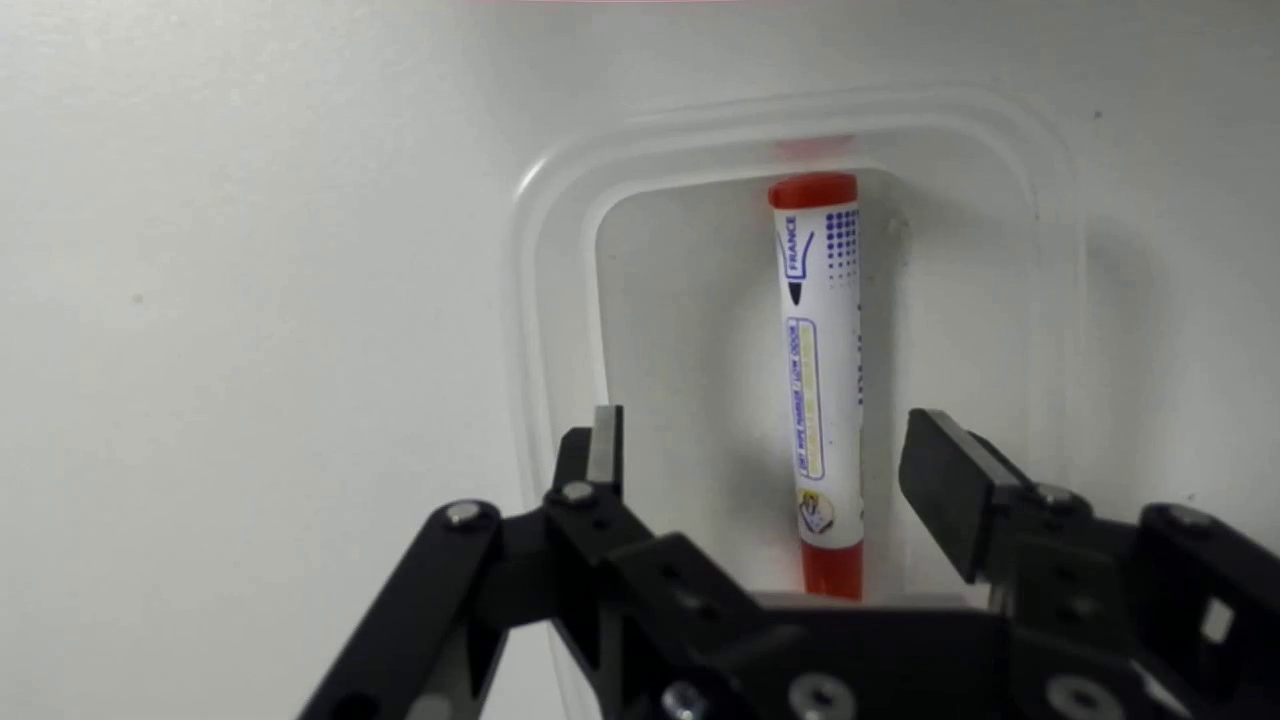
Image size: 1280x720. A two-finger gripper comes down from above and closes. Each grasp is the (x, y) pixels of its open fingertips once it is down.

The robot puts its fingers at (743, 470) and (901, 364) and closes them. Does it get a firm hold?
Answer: Yes

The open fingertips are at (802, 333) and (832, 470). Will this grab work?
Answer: No

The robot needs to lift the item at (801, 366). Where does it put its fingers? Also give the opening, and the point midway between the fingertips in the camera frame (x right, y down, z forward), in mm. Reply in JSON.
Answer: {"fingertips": [[742, 412], [893, 394]], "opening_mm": 40, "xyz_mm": [47, 11, 197]}

